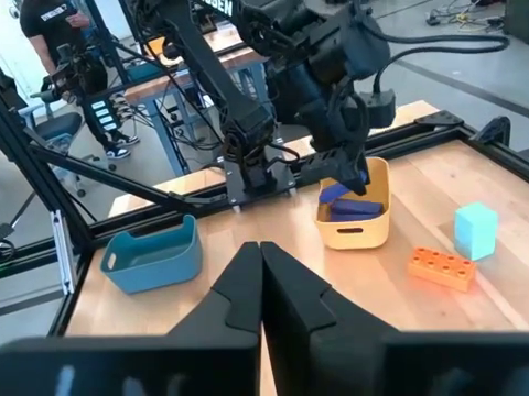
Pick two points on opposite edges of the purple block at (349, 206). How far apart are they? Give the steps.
Actual span ≈ 7.2 cm
Edges: (331, 206), (381, 206)
Span in the image = 381 - 331 = 50 px
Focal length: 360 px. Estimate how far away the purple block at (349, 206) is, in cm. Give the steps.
Distance from the camera = focal length * actual span / span in the image = 360 * 7.2 / 50 = 51.8 cm
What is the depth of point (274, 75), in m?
0.450
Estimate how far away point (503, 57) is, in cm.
270.4
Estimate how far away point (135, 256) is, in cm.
61.3
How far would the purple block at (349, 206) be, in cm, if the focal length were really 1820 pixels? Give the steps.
Distance from the camera = focal length * actual span / span in the image = 1820 * 7.2 / 50 = 262.1 cm
